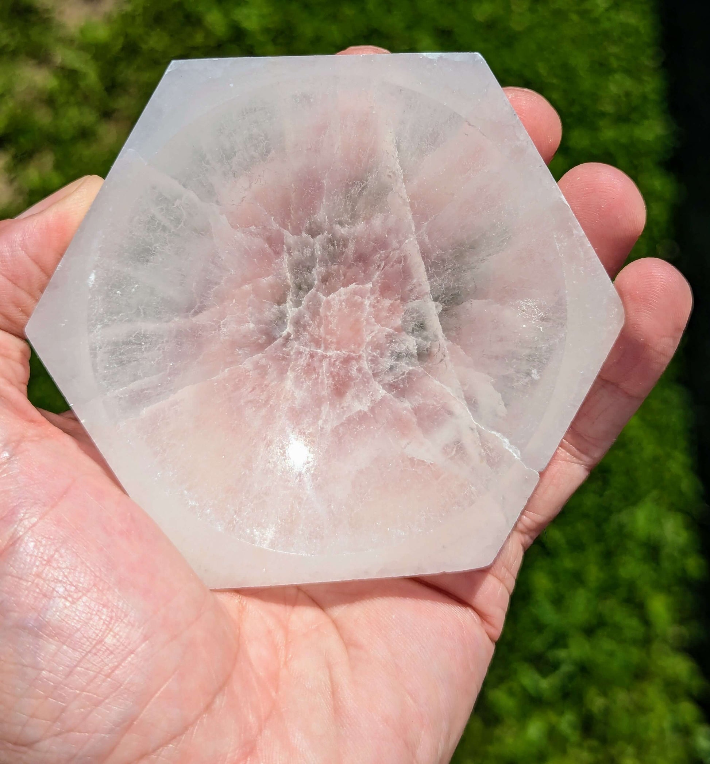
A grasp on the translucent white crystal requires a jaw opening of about nine centimetres.
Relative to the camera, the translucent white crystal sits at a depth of eighteen centimetres.
